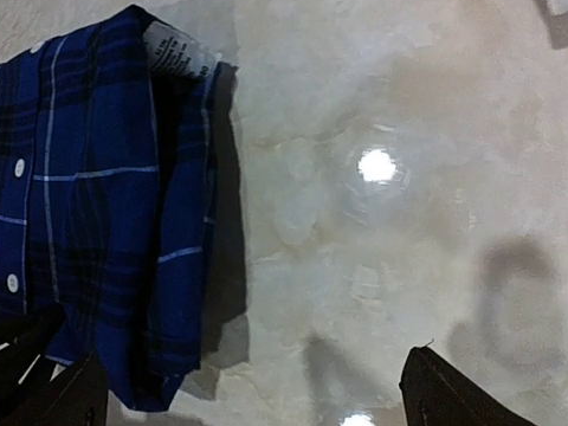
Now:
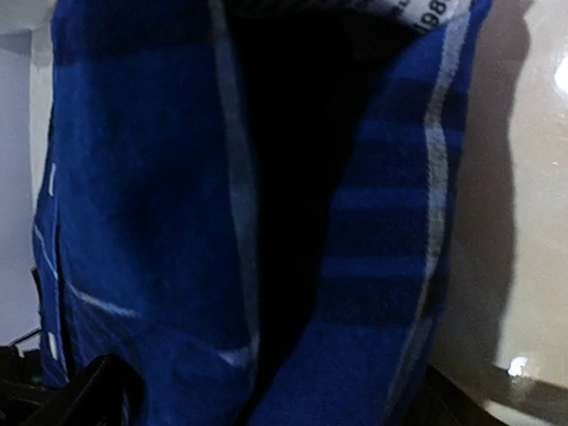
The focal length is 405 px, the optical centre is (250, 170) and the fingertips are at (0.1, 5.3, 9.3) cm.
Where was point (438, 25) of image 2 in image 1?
[203, 78]
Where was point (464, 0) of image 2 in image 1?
[212, 70]
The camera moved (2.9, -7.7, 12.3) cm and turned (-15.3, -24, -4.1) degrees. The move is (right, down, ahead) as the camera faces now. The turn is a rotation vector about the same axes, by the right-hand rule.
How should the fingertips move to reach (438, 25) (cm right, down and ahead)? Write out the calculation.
Match in image 1: (203, 78)
Lens distortion: too large to triangulate
Depth by eye ≈ 7.4 cm
Right of the camera ≈ 3.9 cm
Down from the camera ≈ -3.0 cm
From the fingertips = (right, down, depth) - fingertips = (3.9, -3.0, 7.4) - (0.1, 5.3, 9.3) = (3.8, -8.3, -1.9) cm
Would closing now pinch that exact spot? no
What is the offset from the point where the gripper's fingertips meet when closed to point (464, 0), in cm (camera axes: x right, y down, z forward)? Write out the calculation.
Match in image 1: (212, 70)
Lens distortion: too large to triangulate
Depth by eye ≈ 7.3 cm
Right of the camera ≈ 4.6 cm
Down from the camera ≈ -3.6 cm
From the fingertips = (right, down, depth) - fingertips = (4.6, -3.6, 7.3) - (0.1, 5.3, 9.3) = (4.5, -8.9, -2.0) cm
Would closing now pinch that exact spot? no
